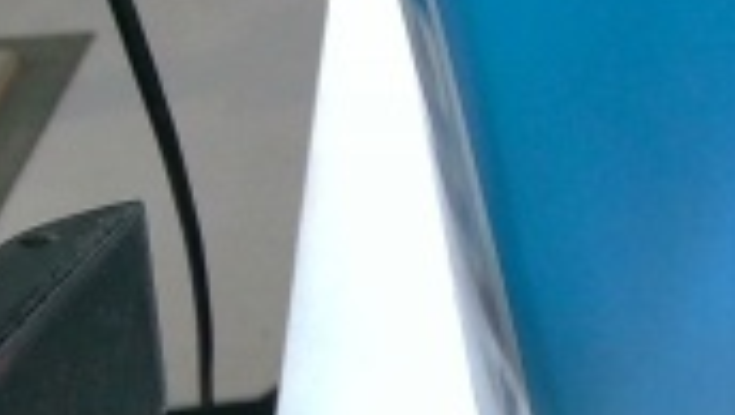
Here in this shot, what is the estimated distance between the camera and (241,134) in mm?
1463

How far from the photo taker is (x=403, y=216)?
360 mm

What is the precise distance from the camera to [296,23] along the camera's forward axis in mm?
1668

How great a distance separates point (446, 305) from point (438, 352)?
0.067 feet

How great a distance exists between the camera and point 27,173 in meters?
1.51

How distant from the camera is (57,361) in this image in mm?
78

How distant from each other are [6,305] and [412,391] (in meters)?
0.24

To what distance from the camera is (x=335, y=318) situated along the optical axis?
0.33 metres

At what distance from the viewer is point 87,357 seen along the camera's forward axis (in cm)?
8.3

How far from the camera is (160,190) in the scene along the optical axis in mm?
1426

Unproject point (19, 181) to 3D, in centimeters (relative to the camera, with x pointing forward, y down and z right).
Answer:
(150.6, -4.1, -52.2)

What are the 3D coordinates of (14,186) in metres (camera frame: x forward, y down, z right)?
(1.501, -0.034, -0.527)

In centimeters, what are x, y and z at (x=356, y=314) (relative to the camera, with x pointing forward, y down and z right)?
(32.9, 3.7, -0.2)

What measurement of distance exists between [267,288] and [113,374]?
1134 mm

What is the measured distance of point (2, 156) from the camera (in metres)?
1.56

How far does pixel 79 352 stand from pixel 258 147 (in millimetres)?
1362
